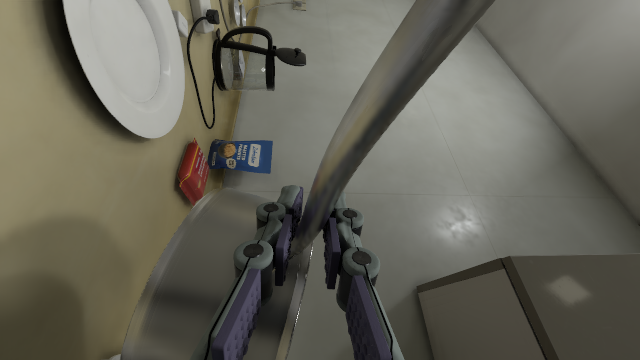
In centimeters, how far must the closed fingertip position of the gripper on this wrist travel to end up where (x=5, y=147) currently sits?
28.4

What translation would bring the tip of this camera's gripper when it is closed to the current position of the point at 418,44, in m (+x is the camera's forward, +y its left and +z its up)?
(-0.085, -0.028, 0.052)

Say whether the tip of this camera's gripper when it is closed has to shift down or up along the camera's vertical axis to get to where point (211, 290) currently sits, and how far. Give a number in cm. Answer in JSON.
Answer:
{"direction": "down", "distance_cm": 4.5}

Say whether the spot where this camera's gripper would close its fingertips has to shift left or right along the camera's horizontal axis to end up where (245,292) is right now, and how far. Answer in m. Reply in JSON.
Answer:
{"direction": "left", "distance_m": 0.018}

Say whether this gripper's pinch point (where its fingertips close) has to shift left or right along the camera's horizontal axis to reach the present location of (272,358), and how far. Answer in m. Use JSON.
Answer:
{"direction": "left", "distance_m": 0.023}

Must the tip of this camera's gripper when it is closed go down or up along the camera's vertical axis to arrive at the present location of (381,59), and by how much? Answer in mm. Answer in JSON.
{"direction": "up", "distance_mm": 56}

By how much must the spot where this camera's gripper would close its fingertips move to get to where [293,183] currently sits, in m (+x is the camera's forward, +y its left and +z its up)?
(0.663, 0.085, 0.010)

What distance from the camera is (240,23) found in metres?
1.046

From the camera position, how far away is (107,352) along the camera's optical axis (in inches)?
13.07

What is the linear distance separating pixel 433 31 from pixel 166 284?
17.3 centimetres

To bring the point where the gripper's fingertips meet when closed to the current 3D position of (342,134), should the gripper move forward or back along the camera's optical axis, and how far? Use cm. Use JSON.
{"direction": "back", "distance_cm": 6.0}

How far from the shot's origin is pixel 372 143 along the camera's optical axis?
0.243ft

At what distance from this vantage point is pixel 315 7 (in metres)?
1.554

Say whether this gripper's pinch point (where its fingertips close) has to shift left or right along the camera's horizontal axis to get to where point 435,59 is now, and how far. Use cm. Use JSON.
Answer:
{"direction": "right", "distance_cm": 3.2}

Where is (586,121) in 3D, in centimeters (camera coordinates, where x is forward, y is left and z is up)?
(106.0, -120.5, 26.5)

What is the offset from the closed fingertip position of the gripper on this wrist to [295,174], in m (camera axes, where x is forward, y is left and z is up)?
(0.684, 0.080, 0.041)

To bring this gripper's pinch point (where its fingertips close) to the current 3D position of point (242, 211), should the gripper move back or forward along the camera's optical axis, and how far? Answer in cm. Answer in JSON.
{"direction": "forward", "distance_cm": 4.3}

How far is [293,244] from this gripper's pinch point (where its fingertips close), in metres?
0.019
